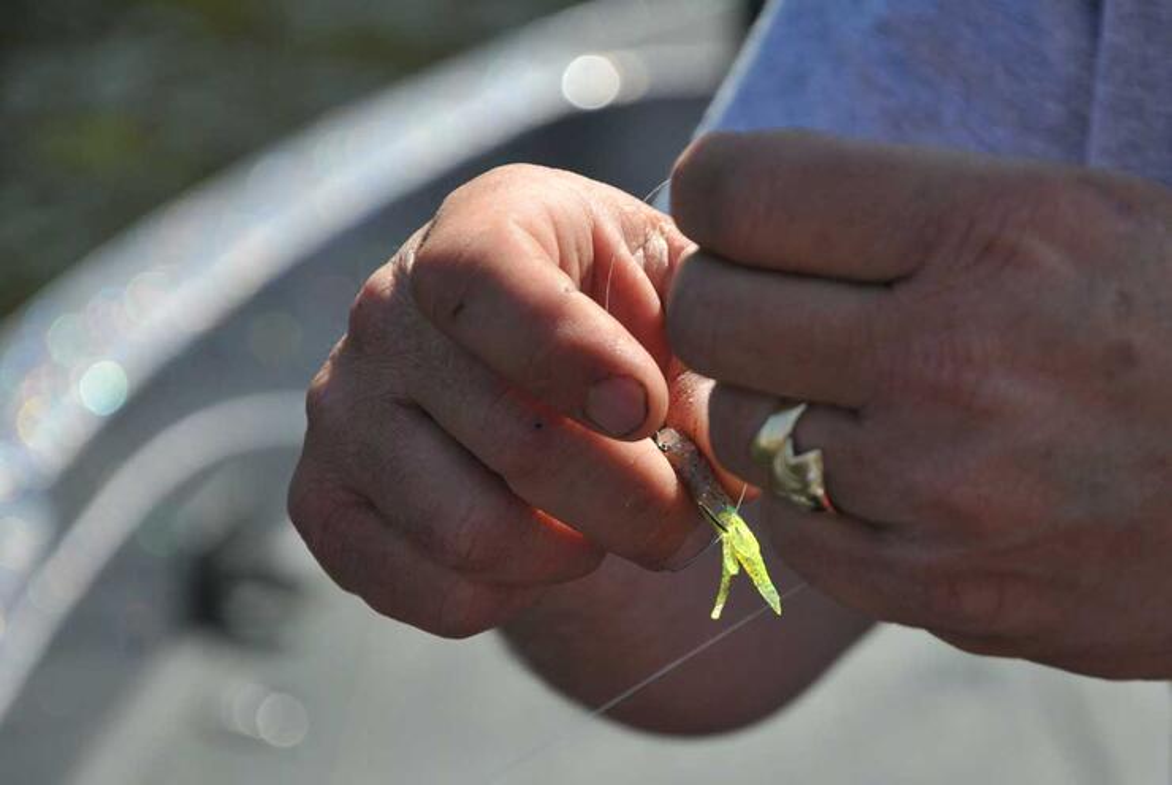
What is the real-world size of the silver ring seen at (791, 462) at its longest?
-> 2.1 centimeters
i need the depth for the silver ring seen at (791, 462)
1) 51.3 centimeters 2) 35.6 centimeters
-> 1
